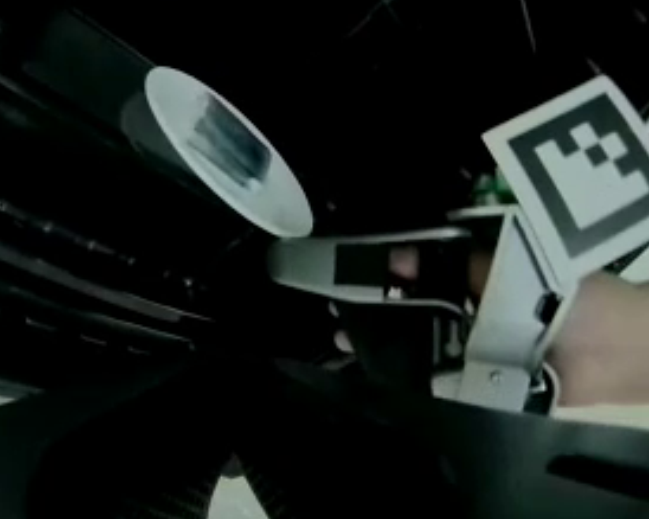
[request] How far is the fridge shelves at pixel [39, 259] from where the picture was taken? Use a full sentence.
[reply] From the lens, the fridge shelves at pixel [39, 259] is about 17.3 cm away.
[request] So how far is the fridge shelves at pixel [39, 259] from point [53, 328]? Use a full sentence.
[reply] The fridge shelves at pixel [39, 259] and point [53, 328] are 10.1 cm apart.
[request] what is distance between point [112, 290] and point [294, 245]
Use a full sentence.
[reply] Taking depth into account, point [112, 290] and point [294, 245] are 13.3 cm apart.
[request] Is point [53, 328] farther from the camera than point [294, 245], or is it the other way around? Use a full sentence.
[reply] When point [53, 328] and point [294, 245] are compared by camera distance, the farther is point [53, 328].
